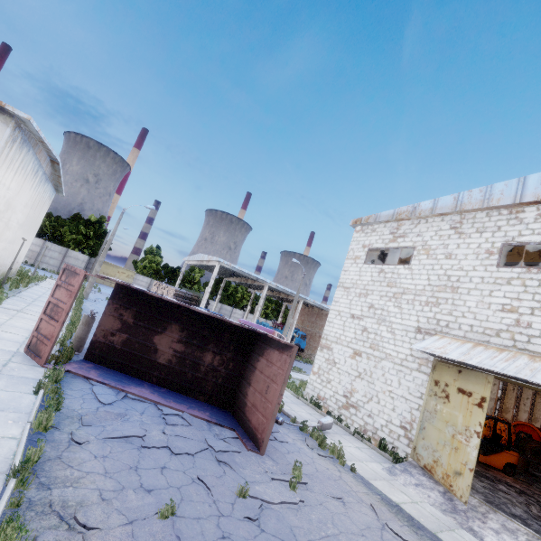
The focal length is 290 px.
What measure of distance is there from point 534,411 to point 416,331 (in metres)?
36.5

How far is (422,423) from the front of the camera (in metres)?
11.5

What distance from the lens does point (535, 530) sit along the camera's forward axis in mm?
8660

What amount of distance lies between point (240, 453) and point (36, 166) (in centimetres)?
1976

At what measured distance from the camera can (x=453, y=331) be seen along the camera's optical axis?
1185 centimetres

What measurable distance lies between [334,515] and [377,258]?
1543cm

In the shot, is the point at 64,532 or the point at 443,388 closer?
the point at 64,532

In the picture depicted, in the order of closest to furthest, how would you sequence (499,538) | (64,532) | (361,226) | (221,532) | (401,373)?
(64,532)
(221,532)
(499,538)
(401,373)
(361,226)

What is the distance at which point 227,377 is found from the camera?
10.3m

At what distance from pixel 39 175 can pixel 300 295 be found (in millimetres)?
29010

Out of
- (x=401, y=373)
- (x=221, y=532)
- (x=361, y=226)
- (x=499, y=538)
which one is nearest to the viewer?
(x=221, y=532)

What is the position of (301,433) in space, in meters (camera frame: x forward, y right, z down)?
(10.98, 1.16, 6.18)

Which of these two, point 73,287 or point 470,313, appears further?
point 470,313

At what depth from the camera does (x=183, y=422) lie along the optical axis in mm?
8219

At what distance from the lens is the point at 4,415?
18.7 ft

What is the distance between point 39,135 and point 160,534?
16.9 m

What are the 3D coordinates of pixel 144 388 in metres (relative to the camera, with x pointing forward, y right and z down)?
(9.36, -4.15, 3.90)

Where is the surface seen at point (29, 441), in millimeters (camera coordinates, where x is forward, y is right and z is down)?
(5241, -4484, 3180)

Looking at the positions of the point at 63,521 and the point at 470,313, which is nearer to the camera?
the point at 63,521

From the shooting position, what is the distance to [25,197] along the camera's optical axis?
693 inches

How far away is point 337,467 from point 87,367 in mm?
8699

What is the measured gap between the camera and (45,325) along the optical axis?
8.86 meters

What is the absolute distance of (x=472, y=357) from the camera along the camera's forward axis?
9.98m
